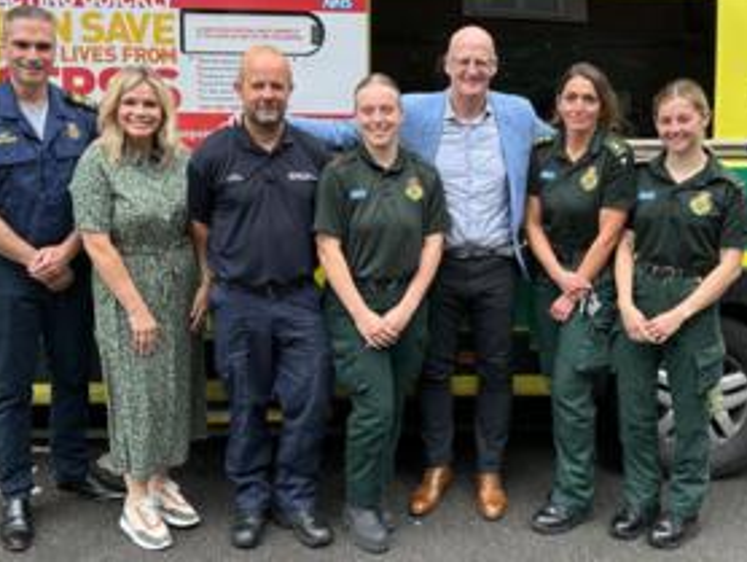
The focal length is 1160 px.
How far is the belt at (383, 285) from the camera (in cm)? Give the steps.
Edge pixels: (357, 285), (409, 283)
Real size ≈ 17.1 cm
Size in the image = √((409 - 357)² + (285 - 283)²) = 52 px
Distance from the camera = focal length × real size / size in the image = 1160 × 17.1 / 52 = 381.5 cm
